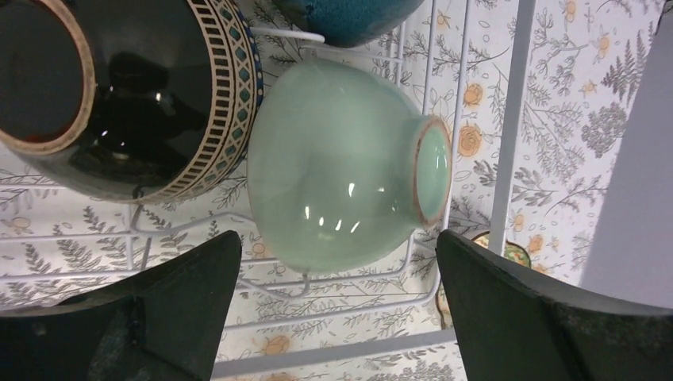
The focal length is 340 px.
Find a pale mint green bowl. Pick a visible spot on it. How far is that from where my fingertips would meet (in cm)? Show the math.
Where the fingertips would meet: at (337, 236), depth ~ 14.9 cm
Pale mint green bowl: at (349, 155), depth ~ 14.1 cm
Forward = object depth - fingertip depth = 14.1 - 14.9 = -0.8 cm
Right of the fingertips ~ 0.5 cm
Down from the fingertips ~ -3.4 cm
Total distance = sqrt(forward**2 + right**2 + down**2) = sqrt((-0.8)**2 + 0.5**2 + (-3.4)**2) = 3.5 cm
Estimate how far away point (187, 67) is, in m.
0.120
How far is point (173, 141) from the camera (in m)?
0.126
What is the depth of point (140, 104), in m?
0.114
